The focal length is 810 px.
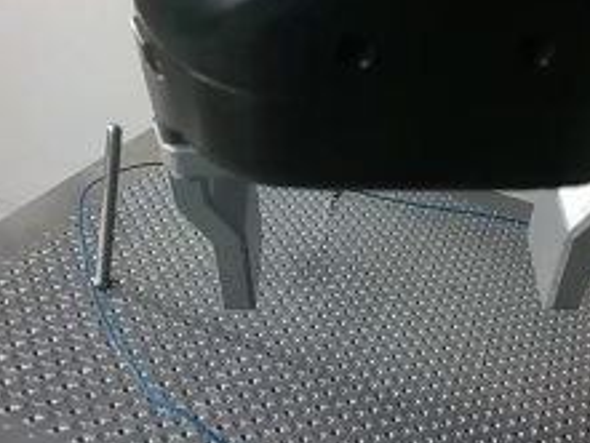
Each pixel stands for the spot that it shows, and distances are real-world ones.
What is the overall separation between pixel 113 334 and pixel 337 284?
234 mm

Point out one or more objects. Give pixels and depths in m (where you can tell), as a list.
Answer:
- perforated counter (513, 438): 0.662 m
- blue cable (169, 401)
- upright post (110, 204): 0.702 m

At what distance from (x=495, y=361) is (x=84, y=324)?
373 millimetres

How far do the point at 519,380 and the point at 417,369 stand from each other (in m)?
0.098

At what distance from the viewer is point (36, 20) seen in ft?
5.770

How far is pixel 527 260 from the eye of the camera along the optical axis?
93.0 centimetres

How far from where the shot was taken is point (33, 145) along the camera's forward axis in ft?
6.256

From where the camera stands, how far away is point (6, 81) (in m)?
1.857

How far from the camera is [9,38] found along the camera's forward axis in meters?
1.805

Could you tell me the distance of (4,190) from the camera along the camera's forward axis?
1999 millimetres

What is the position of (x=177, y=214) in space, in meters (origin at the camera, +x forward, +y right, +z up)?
(0.871, -0.125, 0.007)

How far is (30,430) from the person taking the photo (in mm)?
581

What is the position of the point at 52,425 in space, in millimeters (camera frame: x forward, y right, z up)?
(589, -174, -147)

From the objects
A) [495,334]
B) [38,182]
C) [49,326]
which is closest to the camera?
[49,326]

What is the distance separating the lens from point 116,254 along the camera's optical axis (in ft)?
2.583

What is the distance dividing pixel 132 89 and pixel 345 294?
1077mm

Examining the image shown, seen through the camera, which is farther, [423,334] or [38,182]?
[38,182]

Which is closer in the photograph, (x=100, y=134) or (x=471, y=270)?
(x=471, y=270)
